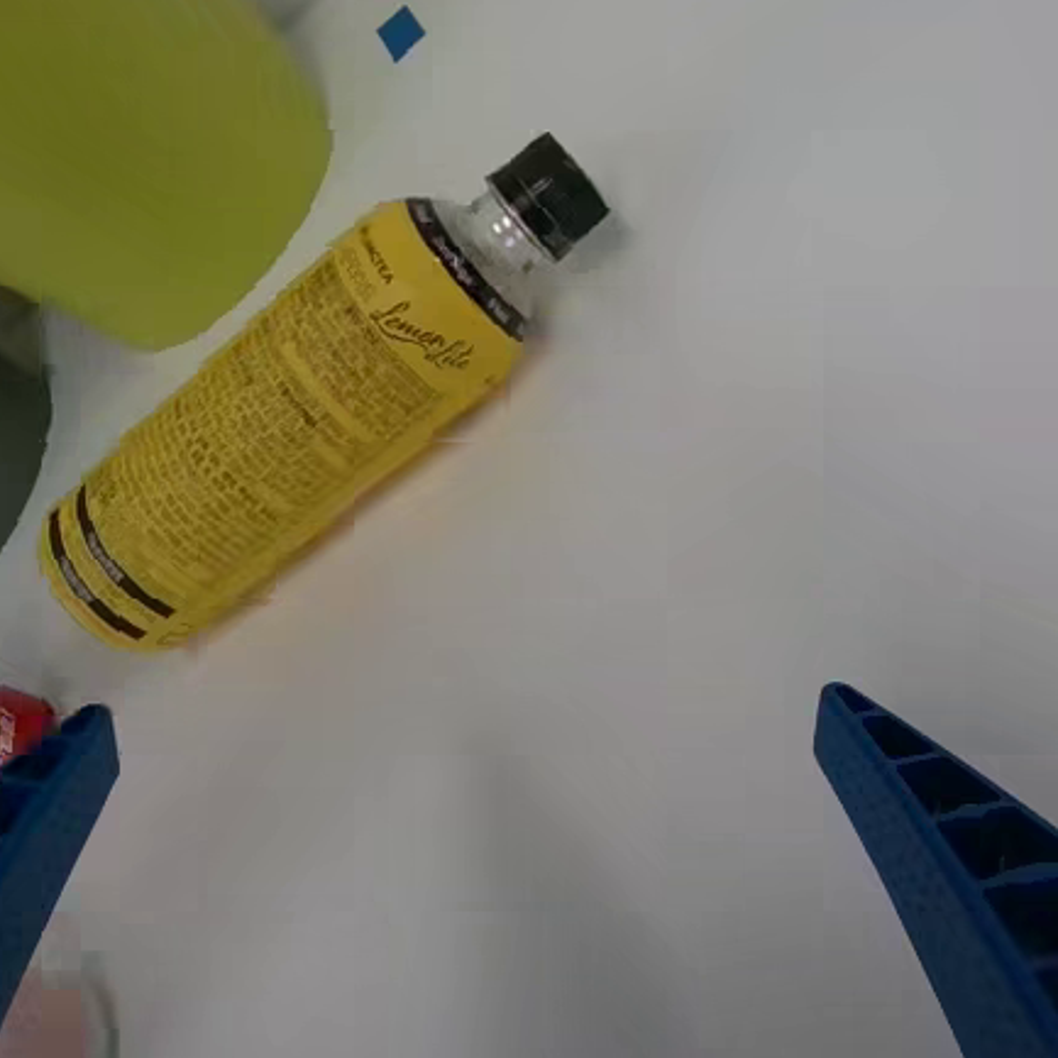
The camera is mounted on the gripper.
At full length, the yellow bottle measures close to 0.204 m.
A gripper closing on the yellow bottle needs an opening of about 0.060 m.
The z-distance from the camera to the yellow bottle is 0.272 m.
